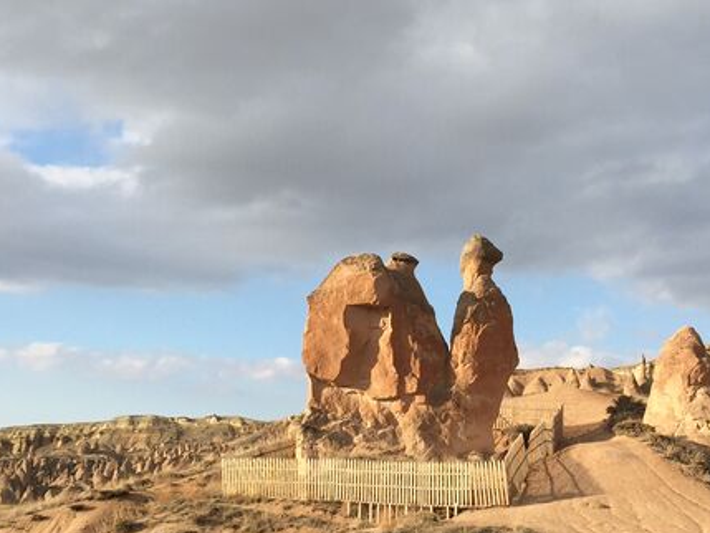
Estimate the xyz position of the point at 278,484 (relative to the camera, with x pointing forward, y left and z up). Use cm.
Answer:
(2701, 228, -665)

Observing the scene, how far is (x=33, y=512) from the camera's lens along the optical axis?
28964mm

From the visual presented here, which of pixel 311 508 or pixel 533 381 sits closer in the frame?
pixel 311 508

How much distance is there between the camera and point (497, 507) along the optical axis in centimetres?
2427

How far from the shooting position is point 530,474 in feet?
89.4

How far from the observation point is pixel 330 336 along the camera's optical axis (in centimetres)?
3070

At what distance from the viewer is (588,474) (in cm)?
2761

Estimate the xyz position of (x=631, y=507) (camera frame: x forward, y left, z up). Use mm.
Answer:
(24606, -7990, -6977)

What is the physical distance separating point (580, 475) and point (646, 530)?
16.3 ft

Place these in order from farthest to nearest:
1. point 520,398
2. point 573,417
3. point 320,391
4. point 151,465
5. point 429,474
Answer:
point 151,465 → point 520,398 → point 573,417 → point 320,391 → point 429,474

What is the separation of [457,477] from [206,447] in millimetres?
55731

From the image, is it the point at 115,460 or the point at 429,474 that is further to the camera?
the point at 115,460

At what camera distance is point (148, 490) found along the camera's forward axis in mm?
30250

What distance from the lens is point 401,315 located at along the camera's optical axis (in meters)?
30.7

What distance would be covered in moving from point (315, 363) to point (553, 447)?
31.2 feet

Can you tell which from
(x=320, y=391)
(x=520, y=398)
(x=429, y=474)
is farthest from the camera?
(x=520, y=398)

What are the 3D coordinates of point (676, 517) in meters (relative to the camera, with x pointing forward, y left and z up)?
(24.10, -9.14, -7.15)

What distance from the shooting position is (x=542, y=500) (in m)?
25.1

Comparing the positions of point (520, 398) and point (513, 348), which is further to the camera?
point (520, 398)

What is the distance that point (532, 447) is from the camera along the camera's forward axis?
29063 mm

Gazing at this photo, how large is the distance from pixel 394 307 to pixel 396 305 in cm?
9

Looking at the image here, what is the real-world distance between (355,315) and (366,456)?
16.2 feet

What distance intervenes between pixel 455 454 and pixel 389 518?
242 inches
